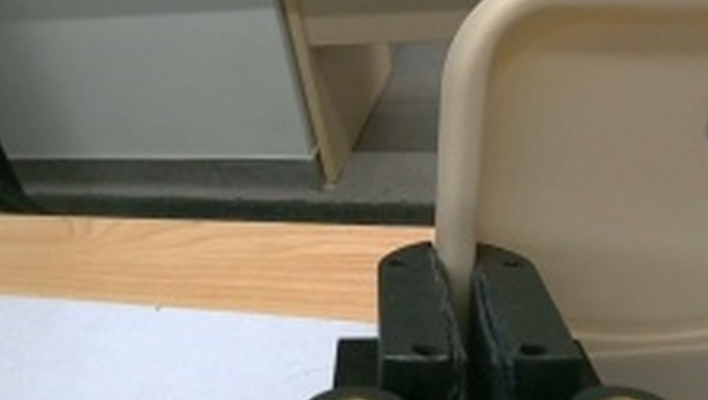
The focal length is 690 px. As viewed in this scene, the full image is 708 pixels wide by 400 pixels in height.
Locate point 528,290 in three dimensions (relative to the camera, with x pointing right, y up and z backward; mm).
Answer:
(23, -12, -89)

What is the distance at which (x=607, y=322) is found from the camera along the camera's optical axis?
0.416 ft

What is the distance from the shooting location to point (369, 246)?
1.252 feet

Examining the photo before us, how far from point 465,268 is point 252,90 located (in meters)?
1.429

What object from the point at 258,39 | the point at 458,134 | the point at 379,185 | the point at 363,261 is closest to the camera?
the point at 458,134

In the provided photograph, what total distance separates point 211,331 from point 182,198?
53.72 inches

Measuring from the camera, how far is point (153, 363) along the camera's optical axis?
30.5cm

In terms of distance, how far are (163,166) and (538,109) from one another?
1.649 meters

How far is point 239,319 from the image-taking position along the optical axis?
1.046 feet

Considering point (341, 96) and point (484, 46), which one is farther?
point (341, 96)

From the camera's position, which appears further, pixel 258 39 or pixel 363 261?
pixel 258 39

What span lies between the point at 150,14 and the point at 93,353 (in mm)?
1247

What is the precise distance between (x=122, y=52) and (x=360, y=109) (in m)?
0.557

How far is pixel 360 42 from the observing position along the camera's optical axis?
139.6 centimetres

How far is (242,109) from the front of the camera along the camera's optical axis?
1.529 meters

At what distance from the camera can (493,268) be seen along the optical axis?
9.6cm

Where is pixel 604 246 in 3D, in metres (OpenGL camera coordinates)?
(0.044, -0.008, -0.118)

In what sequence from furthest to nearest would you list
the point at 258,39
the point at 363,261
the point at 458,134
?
the point at 258,39 → the point at 363,261 → the point at 458,134

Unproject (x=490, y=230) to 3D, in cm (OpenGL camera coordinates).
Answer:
(2.3, -0.5, -11.5)

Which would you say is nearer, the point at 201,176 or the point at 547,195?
the point at 547,195

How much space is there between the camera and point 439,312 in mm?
85

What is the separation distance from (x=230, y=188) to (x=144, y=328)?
1.330 meters

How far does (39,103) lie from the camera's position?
65.82 inches
